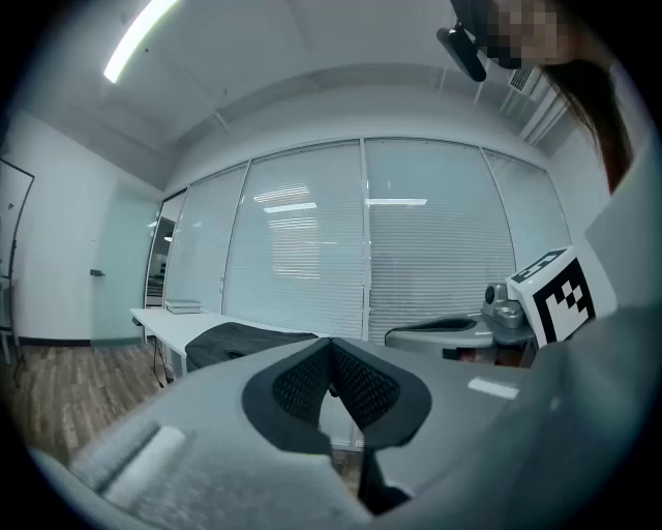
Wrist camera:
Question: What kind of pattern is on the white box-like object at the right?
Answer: It has a blocky black-and-white square pattern, like a fiducial marker.

Question: If you stretched a string from the spot seen at x=240, y=337 straight to the spot at x=459, y=205, how long would it be, in cm?
Answer: 150.5 centimetres

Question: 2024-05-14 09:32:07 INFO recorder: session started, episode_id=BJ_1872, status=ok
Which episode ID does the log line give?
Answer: BJ_1872

Question: What's the camera's distance to the spot seen at x=240, y=337, in cm?
Answer: 51.9 centimetres

Question: At what distance from the camera does the spot at x=247, y=295 appear, in cm?
Answer: 107.6 centimetres

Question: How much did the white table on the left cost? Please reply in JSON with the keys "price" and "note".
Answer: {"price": null, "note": "The photo can't tell what the table cost."}

Question: Let me check the distance from the spot at x=277, y=196 to the spot at x=447, y=318. In cm, please.
Answer: 133.3 centimetres

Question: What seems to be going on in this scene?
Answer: Someone wearing a headset seems to be in an office-like room with a gripper device, but the exact task isn't clear.

